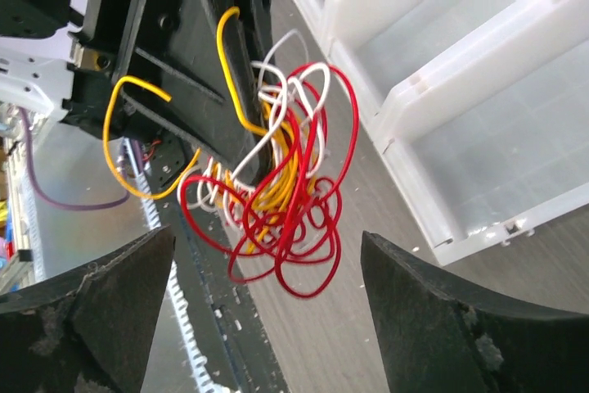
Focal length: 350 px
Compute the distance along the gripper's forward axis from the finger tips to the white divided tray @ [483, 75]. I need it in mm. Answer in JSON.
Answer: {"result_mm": 150}
